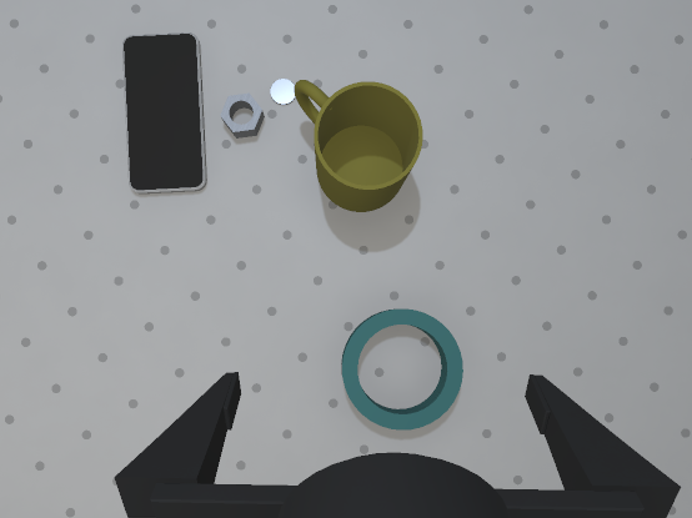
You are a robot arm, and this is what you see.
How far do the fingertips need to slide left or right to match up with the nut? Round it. Left 11 centimeters.
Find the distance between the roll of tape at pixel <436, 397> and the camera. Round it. 45 centimeters.
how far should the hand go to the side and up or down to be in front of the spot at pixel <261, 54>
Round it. Left 9 centimeters, up 6 centimeters.
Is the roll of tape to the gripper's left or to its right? Right.
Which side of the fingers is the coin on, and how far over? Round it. Left 7 centimeters.
